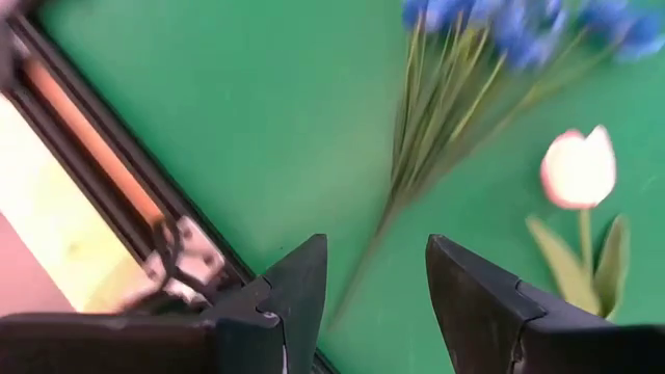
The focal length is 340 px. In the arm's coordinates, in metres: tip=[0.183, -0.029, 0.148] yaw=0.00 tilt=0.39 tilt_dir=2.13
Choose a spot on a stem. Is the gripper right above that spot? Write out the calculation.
Stem: pixel (585, 212)
Going straight down, the gripper lands at: (392, 210)
Gap right in the picture ≈ 0.130 m
Gap up in the picture ≈ 0.000 m
Picture right, in the arm's axes = (cos(yaw), sin(yaw)) = (cos(0.00), sin(0.00)) = (1.000, 0.000)
Picture up, in the arm's axes = (-sin(yaw), cos(yaw)) = (0.000, 1.000)
Move = gap right × picture right + gap up × picture up = 0.130 × (1.000, 0.000) + 0.000 × (0.000, 1.000) = (0.130, 0.000) m
New position = tip + move = (0.183, -0.029) + (0.130, 0.000) = (0.313, -0.029) m
Length of the move = √(0.130² + 0.000²) = 0.130 m
Lined up (within 0.02 m)? 0.130 ≥ 0.02, so no
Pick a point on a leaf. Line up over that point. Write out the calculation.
Leaf: pixel (574, 279)
Going straight down, the gripper lands at: (392, 210)
Gap right in the picture ≈ 0.120 m
Gap up in the picture ≈ -0.044 m
Picture right, in the arm's axes = (cos(yaw), sin(yaw)) = (cos(0.00), sin(0.00)) = (1.000, 0.000)
Picture up, in the arm's axes = (-sin(yaw), cos(yaw)) = (0.000, 1.000)
Move = gap right × picture right + gap up × picture up = 0.120 × (1.000, 0.000) + (-0.044) × (0.000, 1.000) = (0.120, -0.044) m
New position = tip + move = (0.183, -0.029) + (0.120, -0.044) = (0.303, -0.073) m
Length of the move = √(0.120² + (-0.044)²) = 0.128 m
Lined up before the move (within 0.02 m)? 0.128 ≥ 0.02, so no
